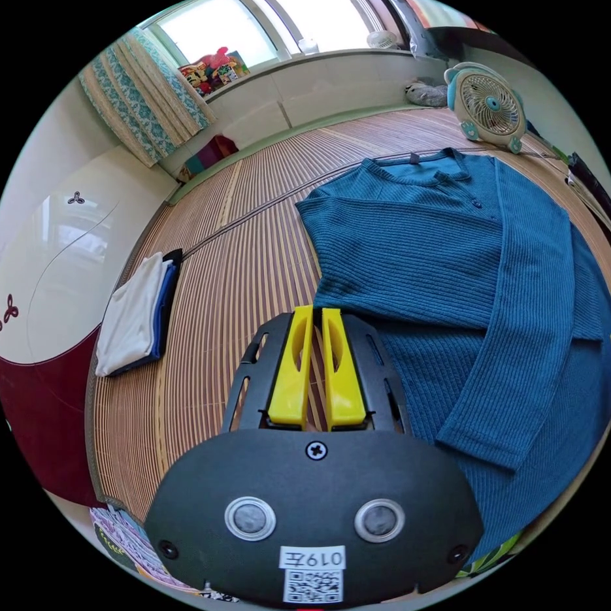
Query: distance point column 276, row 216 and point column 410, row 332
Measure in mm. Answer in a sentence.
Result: The vector from point column 276, row 216 to point column 410, row 332 has a length of 333mm.
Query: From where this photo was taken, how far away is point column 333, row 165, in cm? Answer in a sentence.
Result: From the viewpoint of this photo, point column 333, row 165 is 38.8cm away.
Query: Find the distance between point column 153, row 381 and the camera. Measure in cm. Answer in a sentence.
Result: The camera is separated from point column 153, row 381 by 28.7cm.
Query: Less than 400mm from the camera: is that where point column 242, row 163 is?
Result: Nope.
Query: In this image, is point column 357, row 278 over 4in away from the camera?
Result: Yep.
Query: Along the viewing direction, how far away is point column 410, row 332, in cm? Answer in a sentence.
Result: The distance between the lens and point column 410, row 332 is 16.2cm.
